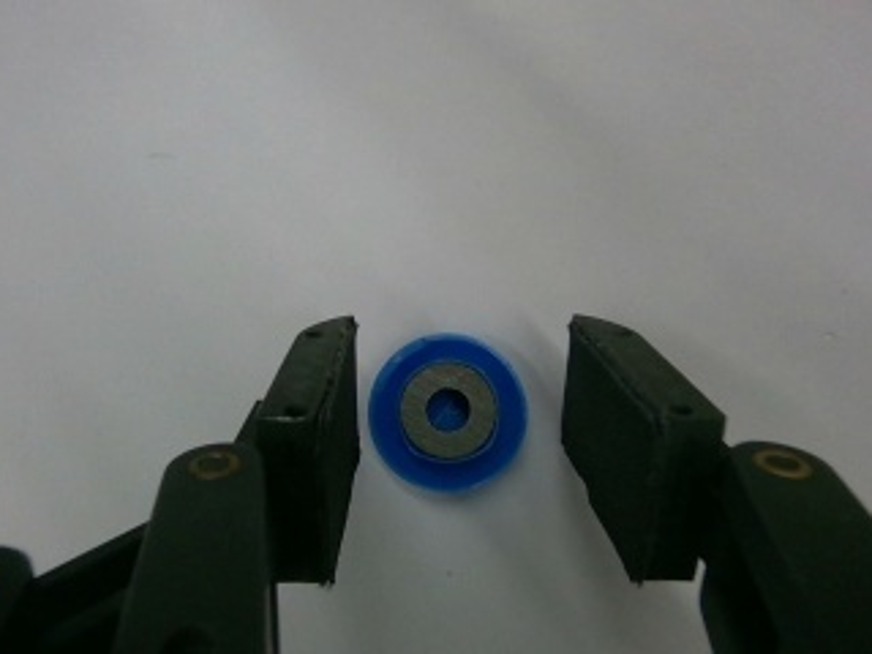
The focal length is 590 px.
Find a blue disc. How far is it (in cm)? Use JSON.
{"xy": [448, 475], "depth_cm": 10.8}
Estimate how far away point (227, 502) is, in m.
0.062
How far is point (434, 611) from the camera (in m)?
0.107
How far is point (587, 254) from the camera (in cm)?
11.9
